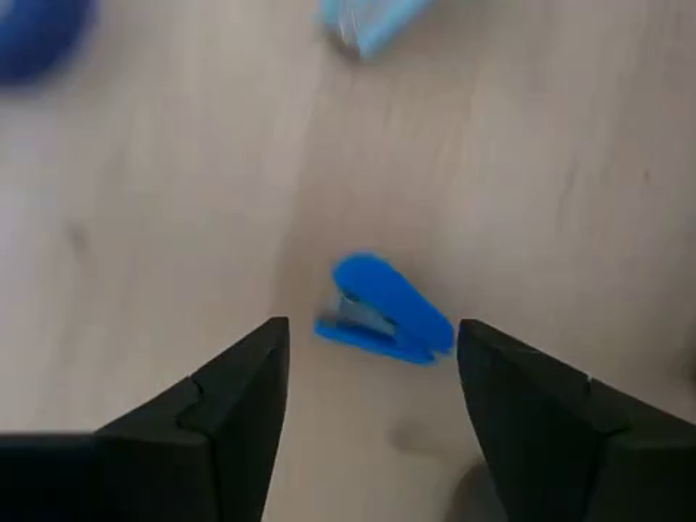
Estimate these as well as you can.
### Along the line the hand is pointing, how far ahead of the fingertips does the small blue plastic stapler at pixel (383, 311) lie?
0.9 inches

